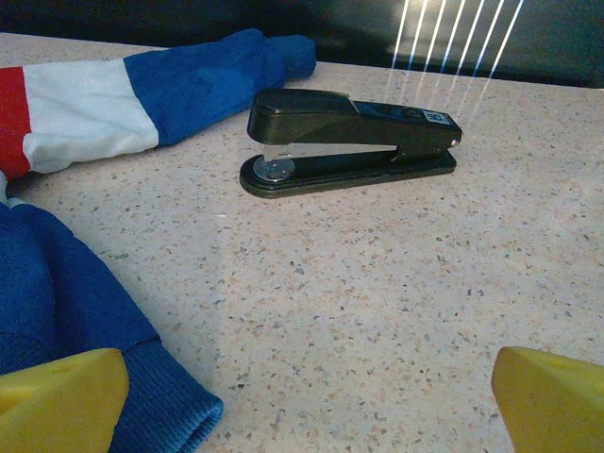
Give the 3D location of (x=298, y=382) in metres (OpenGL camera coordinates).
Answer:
(-0.002, -0.069, -0.166)

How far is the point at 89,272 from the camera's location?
174mm

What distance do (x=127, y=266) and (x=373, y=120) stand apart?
16.9 centimetres

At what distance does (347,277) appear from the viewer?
0.207 meters

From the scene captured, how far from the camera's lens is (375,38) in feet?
1.312

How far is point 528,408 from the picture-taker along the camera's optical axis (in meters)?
0.080

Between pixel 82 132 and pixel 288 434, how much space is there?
238 millimetres

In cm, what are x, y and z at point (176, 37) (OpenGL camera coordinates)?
(-14.7, 22.3, -42.4)

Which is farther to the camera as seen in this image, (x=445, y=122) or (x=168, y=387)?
(x=445, y=122)

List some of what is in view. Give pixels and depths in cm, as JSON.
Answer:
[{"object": "sleeve", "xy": [142, 90], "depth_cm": 31.1}]

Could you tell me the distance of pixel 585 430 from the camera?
0.065 m

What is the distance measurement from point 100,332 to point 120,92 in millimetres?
237

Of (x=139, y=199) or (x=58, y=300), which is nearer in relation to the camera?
(x=58, y=300)

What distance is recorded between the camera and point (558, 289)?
8.21 inches

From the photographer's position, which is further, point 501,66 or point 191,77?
point 501,66

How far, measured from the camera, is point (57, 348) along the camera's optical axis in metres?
0.144

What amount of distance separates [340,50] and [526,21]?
0.190 m

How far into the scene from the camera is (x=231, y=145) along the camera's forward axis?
0.287m
